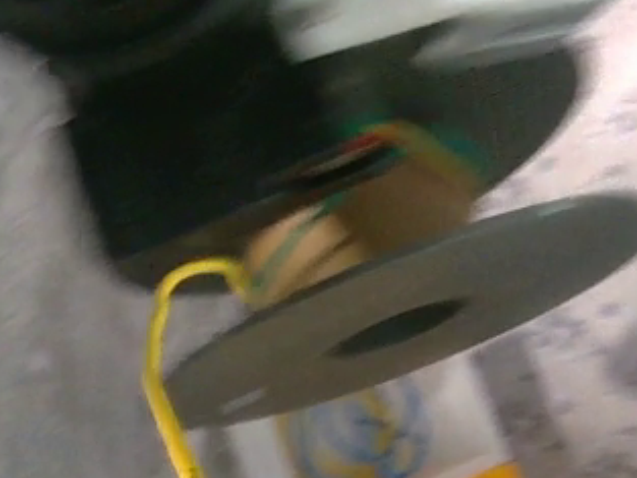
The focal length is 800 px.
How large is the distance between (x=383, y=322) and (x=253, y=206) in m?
0.146

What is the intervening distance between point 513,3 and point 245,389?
172 millimetres

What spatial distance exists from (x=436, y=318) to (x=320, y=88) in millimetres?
158

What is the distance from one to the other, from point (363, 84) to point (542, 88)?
119 mm

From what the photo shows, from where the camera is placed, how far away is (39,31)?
0.417ft

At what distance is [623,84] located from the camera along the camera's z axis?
1.869 feet

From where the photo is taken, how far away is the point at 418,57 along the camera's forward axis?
195mm

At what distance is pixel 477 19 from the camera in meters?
0.178

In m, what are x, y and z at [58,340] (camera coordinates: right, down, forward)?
(-0.164, 0.064, 0.484)

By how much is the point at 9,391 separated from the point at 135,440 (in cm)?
8.5

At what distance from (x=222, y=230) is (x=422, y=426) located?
0.450 m

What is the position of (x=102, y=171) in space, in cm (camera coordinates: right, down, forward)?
(-4.6, -1.4, 16.8)

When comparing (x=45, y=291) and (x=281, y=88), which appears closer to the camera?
(x=281, y=88)

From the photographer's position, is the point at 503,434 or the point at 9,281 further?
the point at 503,434

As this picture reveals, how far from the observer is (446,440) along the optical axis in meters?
0.580

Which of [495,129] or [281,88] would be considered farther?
[495,129]

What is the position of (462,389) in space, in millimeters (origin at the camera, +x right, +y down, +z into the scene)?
(104, 110, 580)

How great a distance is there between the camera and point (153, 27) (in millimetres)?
135

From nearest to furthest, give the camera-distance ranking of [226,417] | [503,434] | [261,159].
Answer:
[261,159]
[226,417]
[503,434]

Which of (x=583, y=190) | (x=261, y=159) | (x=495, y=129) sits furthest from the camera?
(x=583, y=190)

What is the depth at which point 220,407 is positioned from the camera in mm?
301

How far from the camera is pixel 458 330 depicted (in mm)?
329

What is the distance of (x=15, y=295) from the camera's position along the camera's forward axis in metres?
0.480
